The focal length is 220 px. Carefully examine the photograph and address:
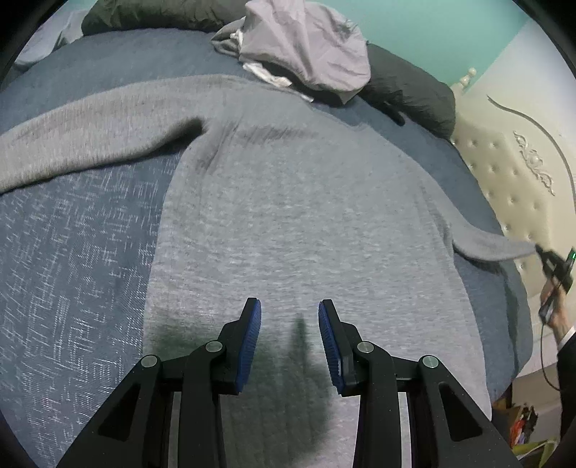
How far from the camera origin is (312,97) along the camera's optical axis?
39.7 centimetres

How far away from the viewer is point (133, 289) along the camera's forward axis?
126mm

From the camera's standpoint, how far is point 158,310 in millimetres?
117

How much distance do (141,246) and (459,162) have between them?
120.8 cm

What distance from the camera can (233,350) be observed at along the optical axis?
0.08m

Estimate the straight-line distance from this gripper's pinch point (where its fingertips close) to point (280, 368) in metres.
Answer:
0.05

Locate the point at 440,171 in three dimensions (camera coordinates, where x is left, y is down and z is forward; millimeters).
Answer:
(-494, -238, 580)

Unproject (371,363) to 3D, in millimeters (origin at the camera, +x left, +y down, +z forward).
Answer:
(-29, 43, 67)

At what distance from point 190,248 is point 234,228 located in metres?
0.04

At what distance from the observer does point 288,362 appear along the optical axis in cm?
14.1

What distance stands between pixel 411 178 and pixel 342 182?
192mm

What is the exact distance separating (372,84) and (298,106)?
634 millimetres

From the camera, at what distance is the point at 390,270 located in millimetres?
231

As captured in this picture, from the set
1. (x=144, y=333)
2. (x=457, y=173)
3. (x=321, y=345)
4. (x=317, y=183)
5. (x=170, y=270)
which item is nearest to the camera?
(x=144, y=333)

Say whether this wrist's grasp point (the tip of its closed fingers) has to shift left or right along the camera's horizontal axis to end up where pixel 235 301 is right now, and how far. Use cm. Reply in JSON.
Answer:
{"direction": "left", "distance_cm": 3.8}

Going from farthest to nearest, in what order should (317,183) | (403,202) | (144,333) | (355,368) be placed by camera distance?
(403,202) > (317,183) > (144,333) > (355,368)

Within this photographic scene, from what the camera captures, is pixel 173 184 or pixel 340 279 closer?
pixel 173 184

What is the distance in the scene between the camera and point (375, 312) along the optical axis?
0.643ft

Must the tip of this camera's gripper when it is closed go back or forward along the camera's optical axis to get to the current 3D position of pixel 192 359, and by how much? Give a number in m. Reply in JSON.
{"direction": "back", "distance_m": 0.063}

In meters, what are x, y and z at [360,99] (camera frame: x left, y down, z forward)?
(-0.233, -0.477, 0.595)

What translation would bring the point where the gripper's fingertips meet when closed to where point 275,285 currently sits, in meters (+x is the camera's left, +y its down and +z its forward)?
(0.011, -0.002, 0.041)

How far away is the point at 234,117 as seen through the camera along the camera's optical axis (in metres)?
0.22

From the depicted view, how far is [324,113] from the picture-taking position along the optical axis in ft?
1.22

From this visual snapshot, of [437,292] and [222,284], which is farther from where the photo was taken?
[437,292]

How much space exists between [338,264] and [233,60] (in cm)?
50.8

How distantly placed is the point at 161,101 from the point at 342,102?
1.397ft

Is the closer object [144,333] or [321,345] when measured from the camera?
[144,333]
